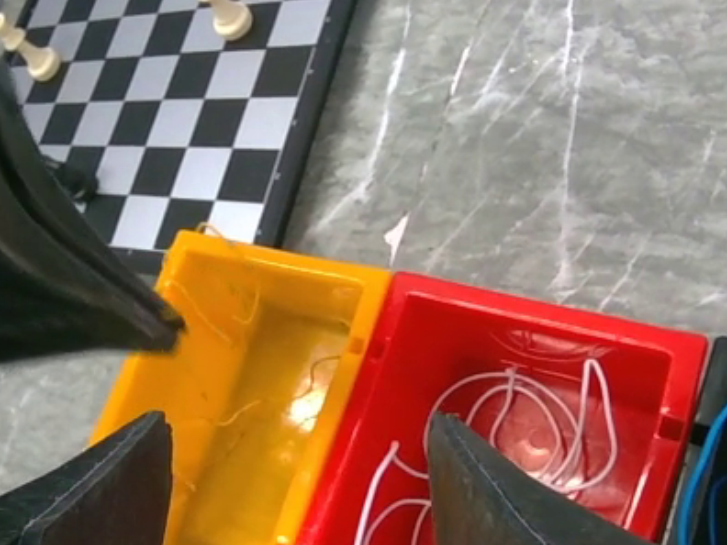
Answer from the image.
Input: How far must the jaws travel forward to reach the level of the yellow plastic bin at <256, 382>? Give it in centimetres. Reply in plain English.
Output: Ignoring sideways offset, the yellow plastic bin at <256, 382> is ahead of the fingertips along the approach axis by 16.0 cm.
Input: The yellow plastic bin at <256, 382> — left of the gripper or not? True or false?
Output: true
